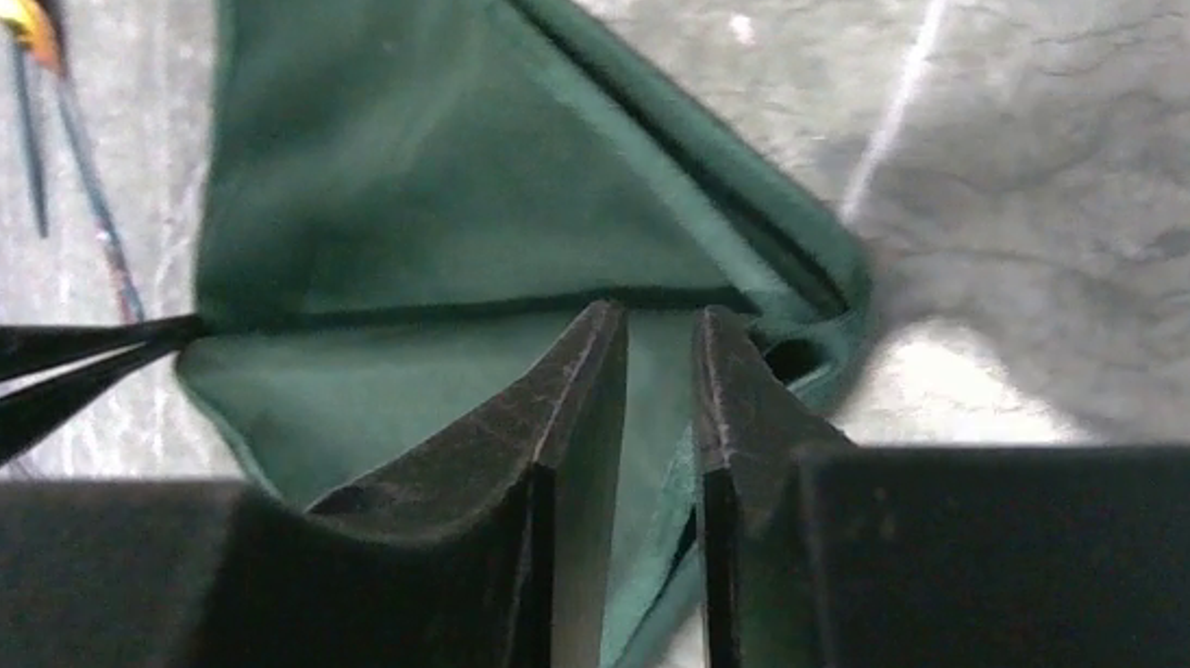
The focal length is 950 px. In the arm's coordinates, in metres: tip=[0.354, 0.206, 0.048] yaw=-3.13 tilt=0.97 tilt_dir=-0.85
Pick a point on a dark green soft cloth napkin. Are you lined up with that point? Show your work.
Dark green soft cloth napkin: pixel (477, 177)
Where the gripper would land if lowered straight down: (773, 286)
Offset right in the image ≈ -0.089 m
Offset up in the image ≈ 0.010 m
Image right, in the arm's axes = (cos(yaw), sin(yaw)) = (cos(-3.13), sin(-3.13)) = (-1.000, -0.012)
Image up, in the arm's axes = (-sin(yaw), cos(yaw)) = (0.012, -1.000)
Move = offset right * image right + offset up * image up = -0.089 * (-1.000, -0.012) + 0.010 * (0.012, -1.000) = (0.089, -0.009) m
Goal = tip + move = (0.354, 0.206) + (0.089, -0.009) = (0.443, 0.197) m
Length of the move = sqrt(0.089^2 + (-0.009)^2) = 0.089 m
Lined up (within 0.02 m)? 0.089 >= 0.02, so no
